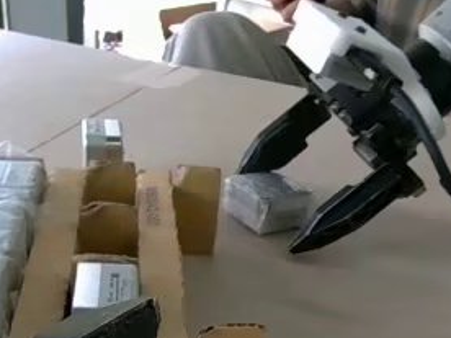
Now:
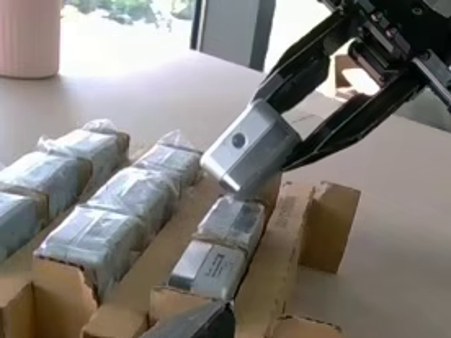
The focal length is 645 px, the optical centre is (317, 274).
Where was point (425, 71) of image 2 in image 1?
moved
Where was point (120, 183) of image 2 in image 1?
out of view
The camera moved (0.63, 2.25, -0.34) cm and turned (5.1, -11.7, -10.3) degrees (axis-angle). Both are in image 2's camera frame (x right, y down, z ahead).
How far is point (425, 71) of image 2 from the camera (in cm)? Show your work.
Match in image 1: it moved, so can't triangulate
Depth by eye ≈ 30.0 cm
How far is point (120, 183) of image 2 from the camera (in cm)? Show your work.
Match in image 1: out of view, so can't triangulate
Depth by eye ≈ 29.2 cm
